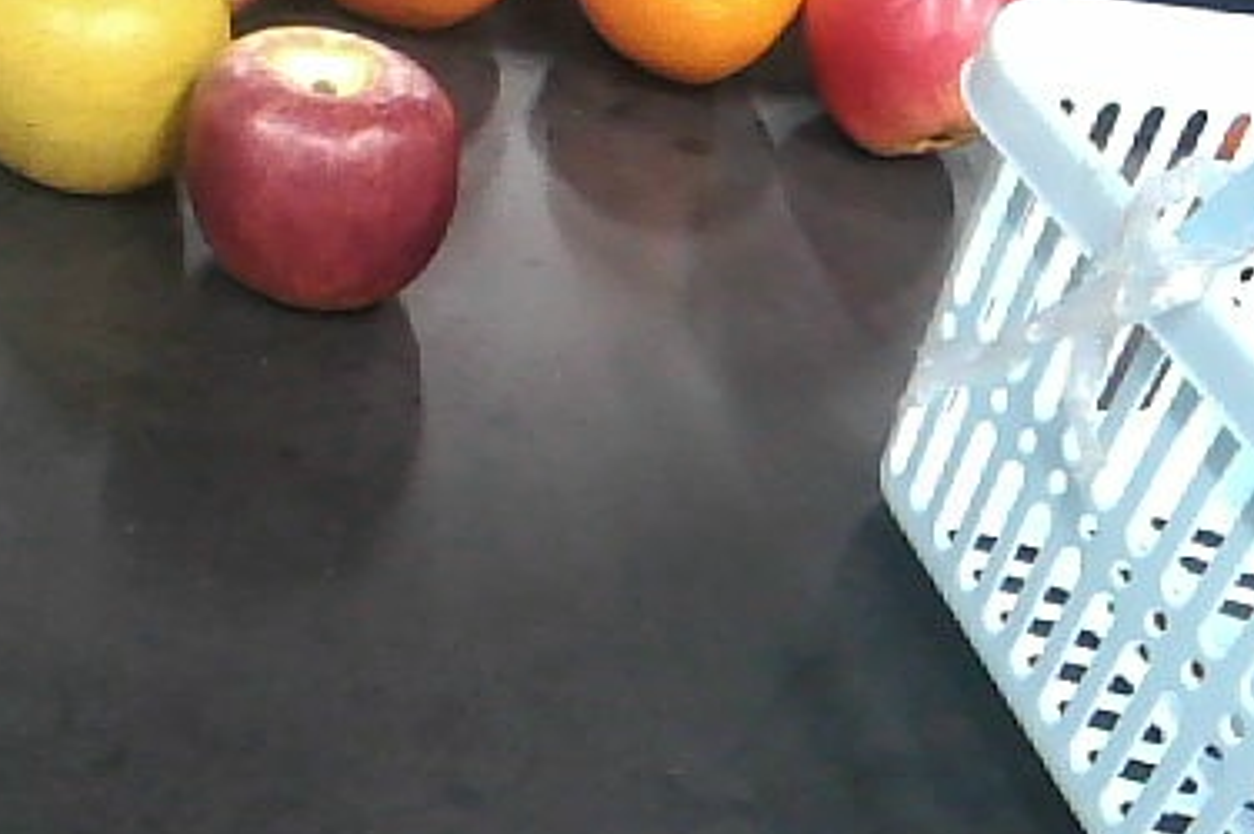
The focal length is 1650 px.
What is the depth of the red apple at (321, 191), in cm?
48.3
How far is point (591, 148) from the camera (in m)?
0.64
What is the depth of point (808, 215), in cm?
64.8
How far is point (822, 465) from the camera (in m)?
0.53
